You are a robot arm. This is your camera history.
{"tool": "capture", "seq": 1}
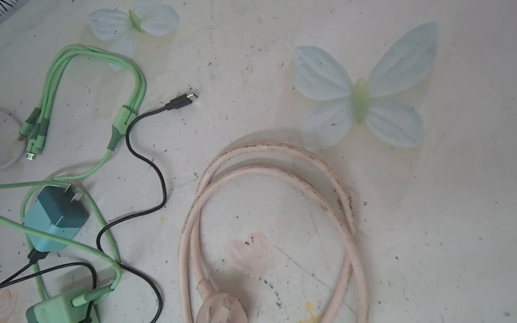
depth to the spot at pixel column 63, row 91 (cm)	31
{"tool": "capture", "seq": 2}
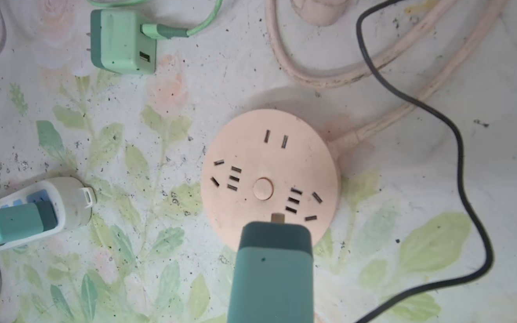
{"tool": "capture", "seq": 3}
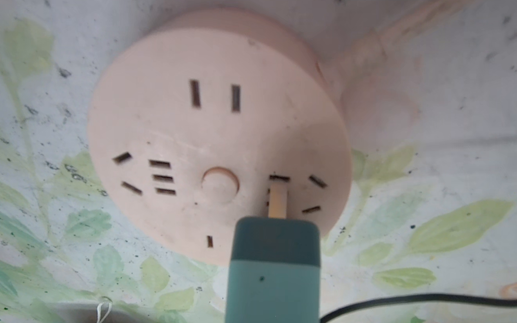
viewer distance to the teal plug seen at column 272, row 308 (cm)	7
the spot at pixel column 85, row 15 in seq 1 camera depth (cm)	32
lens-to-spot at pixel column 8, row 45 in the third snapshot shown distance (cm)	12
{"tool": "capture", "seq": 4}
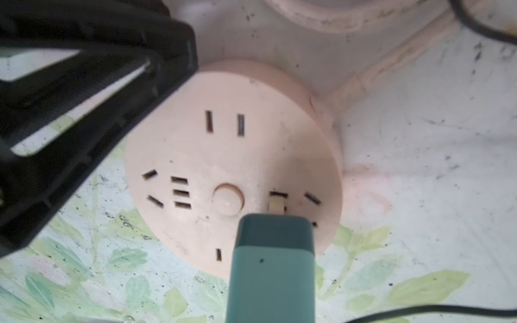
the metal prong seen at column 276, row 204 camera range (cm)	11
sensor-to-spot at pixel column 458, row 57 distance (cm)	10
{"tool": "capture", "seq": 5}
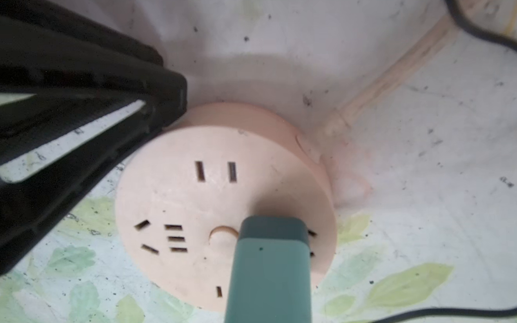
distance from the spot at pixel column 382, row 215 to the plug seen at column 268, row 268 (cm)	8
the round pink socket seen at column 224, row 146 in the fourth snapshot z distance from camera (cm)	10
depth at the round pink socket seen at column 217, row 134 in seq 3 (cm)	9
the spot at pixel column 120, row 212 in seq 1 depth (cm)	25
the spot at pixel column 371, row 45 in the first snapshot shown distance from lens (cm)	21
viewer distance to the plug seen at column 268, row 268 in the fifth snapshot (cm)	8
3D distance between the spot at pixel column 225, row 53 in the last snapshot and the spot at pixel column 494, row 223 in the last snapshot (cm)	15
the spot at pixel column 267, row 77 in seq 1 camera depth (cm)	23
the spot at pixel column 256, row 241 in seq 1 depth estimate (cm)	20
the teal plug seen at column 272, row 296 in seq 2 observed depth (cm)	7
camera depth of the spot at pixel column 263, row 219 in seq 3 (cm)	8
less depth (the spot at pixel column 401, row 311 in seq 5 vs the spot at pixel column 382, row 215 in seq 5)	spot at pixel column 382, row 215 in seq 5
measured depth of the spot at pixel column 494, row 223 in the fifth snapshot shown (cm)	13
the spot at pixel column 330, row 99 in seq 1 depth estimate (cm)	21
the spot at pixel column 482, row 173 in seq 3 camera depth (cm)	12
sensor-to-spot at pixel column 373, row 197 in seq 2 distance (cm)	18
